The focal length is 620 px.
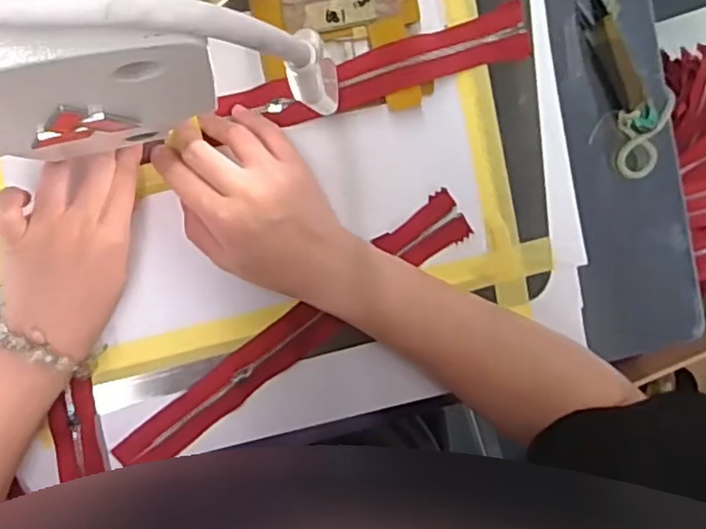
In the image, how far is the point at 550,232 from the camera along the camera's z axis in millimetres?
481

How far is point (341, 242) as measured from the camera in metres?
0.38

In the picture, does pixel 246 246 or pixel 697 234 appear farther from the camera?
pixel 697 234

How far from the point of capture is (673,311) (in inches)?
20.12

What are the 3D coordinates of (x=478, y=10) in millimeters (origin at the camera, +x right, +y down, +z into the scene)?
(85, -178, 453)

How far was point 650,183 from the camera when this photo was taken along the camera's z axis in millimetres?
503

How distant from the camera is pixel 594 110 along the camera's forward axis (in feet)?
1.60

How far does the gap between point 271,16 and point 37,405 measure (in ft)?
0.94

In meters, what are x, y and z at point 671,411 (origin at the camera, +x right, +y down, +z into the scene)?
(0.188, 0.088, 0.407)

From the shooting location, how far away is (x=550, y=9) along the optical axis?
474mm

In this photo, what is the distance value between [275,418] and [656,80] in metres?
0.37

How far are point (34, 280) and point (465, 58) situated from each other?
0.32m

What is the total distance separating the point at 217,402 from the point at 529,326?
21.1 cm

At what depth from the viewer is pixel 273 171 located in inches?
14.49

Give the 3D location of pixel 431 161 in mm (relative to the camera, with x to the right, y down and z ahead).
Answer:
(54, -74, 457)

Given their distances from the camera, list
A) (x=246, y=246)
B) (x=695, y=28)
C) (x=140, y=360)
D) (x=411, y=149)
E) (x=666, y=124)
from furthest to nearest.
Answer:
(x=695, y=28) → (x=666, y=124) → (x=411, y=149) → (x=140, y=360) → (x=246, y=246)

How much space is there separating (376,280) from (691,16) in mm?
680

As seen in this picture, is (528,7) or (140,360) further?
(528,7)

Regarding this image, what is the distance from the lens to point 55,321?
345mm

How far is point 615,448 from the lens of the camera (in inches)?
16.85

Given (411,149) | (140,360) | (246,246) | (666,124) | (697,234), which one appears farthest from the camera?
(697,234)

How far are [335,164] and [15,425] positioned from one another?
0.865ft

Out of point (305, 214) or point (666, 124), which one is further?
point (666, 124)
